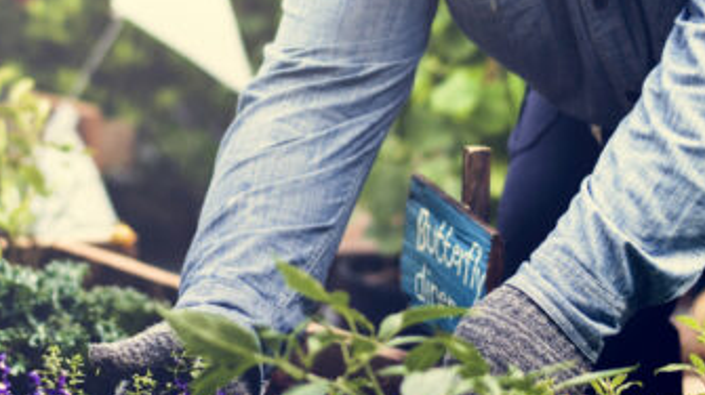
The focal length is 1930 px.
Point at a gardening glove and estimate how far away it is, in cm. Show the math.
Location: (146, 362)
Edges: (91, 364), (257, 393)
Size in the image = sqrt((257 - 91)^2 + (393 - 364)^2) = 169 px
Real size: about 19.0 cm
Distance from the camera = focal length * real size / size in the image = 1930 * 19.0 / 169 = 217.0 cm
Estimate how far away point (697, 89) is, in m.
1.963
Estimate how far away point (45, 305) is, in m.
2.722
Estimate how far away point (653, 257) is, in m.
1.980
